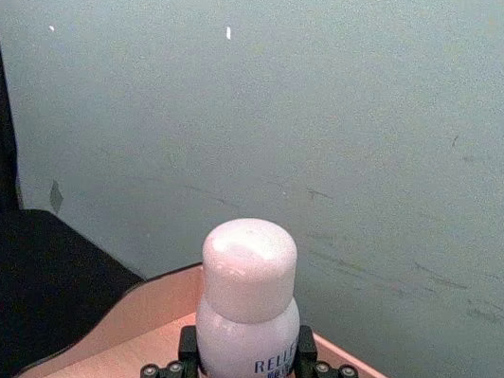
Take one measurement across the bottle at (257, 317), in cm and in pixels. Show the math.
Real size ≈ 3.8 cm
Edges: (196, 320), (298, 316)
Size in pixels = √((298 - 196)² + (320 - 316)²) = 102 px
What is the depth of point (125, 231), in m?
0.63
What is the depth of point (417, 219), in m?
0.30
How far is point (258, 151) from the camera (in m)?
0.39
